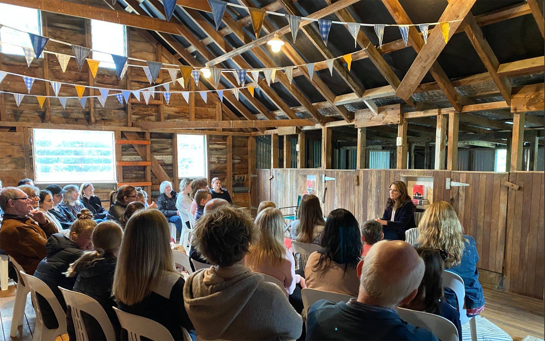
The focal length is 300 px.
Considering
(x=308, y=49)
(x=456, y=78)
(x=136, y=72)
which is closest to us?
(x=456, y=78)

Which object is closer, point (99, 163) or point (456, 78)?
point (456, 78)

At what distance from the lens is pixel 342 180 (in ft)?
19.7

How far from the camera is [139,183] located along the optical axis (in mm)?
7113

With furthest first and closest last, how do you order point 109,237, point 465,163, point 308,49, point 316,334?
point 465,163 → point 308,49 → point 109,237 → point 316,334

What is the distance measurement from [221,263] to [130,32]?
7481 mm

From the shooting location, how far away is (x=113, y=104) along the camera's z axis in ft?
22.7

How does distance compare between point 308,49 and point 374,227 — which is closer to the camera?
point 374,227

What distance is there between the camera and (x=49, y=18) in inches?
243

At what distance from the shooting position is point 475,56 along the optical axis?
378 centimetres

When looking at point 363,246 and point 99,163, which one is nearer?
point 363,246

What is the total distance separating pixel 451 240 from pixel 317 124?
14.9 feet

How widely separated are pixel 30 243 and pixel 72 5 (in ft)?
13.3

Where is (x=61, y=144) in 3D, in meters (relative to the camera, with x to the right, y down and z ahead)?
(-4.58, -0.57, 6.45)

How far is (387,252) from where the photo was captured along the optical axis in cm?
116

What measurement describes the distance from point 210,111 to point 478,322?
276 inches

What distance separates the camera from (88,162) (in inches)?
264

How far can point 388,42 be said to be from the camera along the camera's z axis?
163 inches

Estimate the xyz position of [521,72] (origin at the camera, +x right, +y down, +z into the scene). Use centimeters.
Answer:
(290, -113, 346)

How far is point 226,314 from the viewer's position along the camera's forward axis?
1236 millimetres

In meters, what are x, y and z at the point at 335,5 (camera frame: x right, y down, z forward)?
(0.78, -2.05, 3.69)

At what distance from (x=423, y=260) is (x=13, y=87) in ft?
25.4

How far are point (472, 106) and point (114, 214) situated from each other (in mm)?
4980
